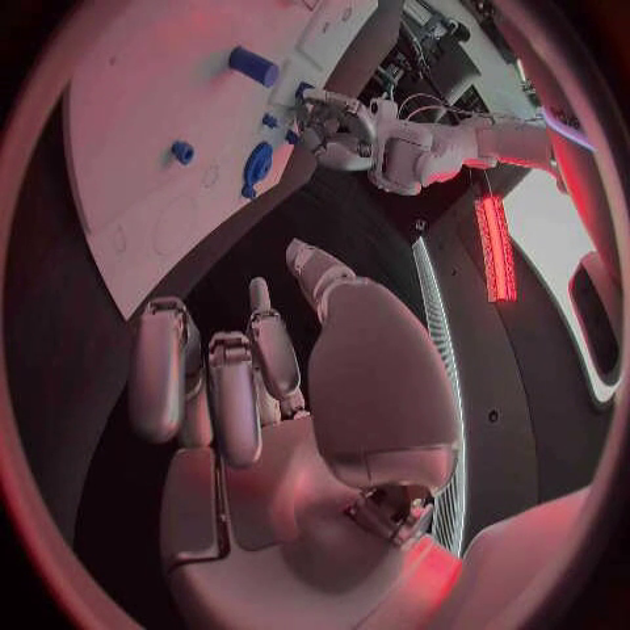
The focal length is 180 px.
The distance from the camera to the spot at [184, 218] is 0.17 m.
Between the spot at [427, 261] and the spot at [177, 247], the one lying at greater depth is the spot at [427, 261].
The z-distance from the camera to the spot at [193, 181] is 0.14 m.
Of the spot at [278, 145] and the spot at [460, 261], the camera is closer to the spot at [278, 145].
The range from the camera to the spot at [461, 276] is 1.52 m.
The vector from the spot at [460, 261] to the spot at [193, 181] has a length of 2.39 m.
